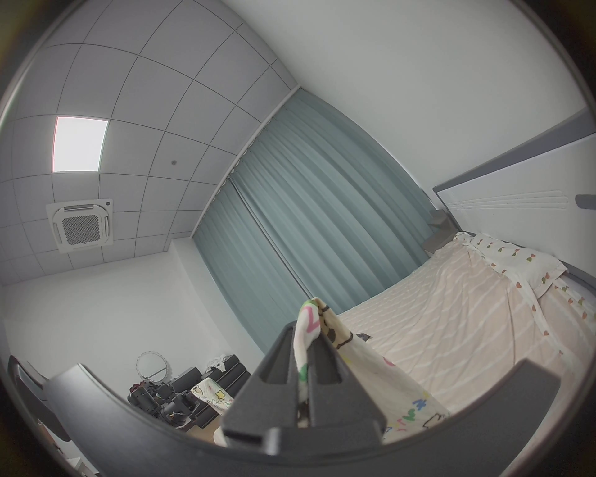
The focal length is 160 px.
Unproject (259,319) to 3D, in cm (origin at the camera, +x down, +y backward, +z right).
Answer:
(132.1, -242.5, -62.6)

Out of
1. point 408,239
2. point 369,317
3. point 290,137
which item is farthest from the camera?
point 290,137

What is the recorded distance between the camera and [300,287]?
200.9cm

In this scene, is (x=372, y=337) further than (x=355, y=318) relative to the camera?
No

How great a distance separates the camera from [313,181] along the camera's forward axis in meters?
1.783

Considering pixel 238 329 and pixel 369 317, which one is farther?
pixel 238 329

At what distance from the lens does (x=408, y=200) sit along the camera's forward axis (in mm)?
1391

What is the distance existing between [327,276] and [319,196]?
92.8cm

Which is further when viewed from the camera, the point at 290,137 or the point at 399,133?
the point at 290,137

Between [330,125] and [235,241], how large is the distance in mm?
2087

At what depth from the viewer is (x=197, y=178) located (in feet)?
6.649

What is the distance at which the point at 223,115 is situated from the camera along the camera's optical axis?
4.915 feet

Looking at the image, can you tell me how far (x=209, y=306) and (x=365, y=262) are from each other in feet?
8.459

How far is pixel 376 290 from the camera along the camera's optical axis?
1602 mm

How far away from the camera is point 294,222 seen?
1.948 metres

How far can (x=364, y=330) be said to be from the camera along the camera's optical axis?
978mm

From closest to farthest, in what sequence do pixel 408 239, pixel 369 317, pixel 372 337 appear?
1. pixel 372 337
2. pixel 369 317
3. pixel 408 239

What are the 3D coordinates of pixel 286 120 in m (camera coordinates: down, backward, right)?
(-1.574, -1.843, -0.153)

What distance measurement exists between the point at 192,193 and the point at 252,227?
1148mm

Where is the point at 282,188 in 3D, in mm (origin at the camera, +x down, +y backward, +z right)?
(-636, -1968, -188)

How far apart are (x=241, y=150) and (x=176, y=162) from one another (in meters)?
0.951

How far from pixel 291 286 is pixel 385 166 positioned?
5.902 feet

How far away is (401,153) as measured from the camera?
1.159 m
